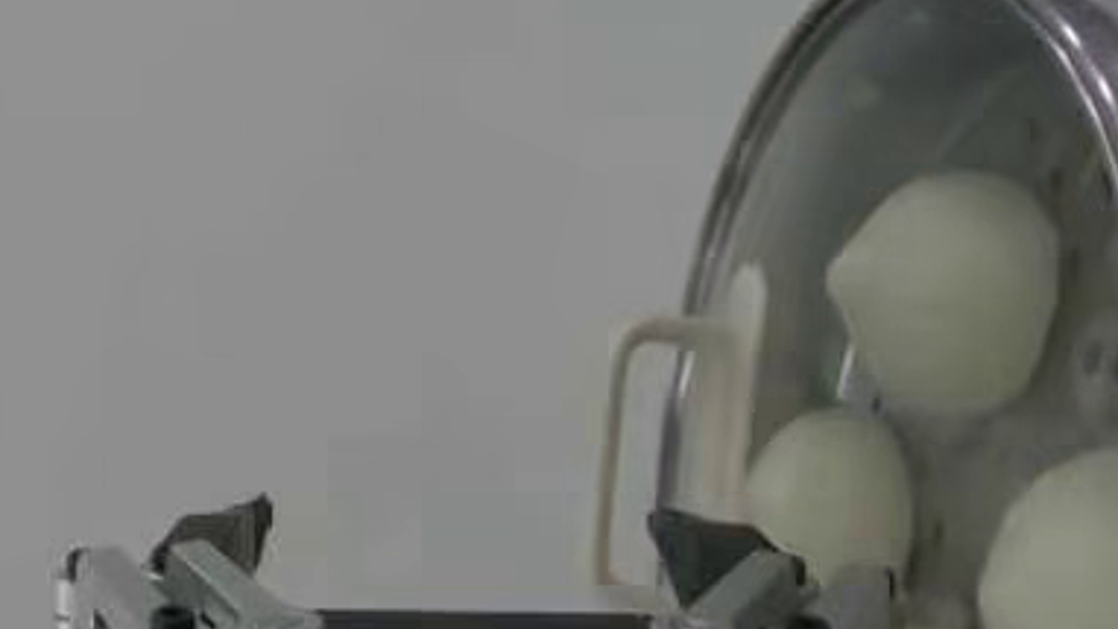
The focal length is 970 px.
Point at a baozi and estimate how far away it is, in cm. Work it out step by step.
Position in the image: (949, 285)
Opposite edges: (942, 174), (942, 416)
Apparent size = 416 − 174 = 242 px
Real size ≈ 7.9 cm
Distance from the camera = focal length × real size ÷ apparent size = 970 × 7.9 ÷ 242 = 31.7 cm
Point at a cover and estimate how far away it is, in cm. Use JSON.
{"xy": [788, 153], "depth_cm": 36.1}
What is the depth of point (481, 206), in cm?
58.7
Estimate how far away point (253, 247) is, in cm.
58.0
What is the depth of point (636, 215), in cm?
58.9
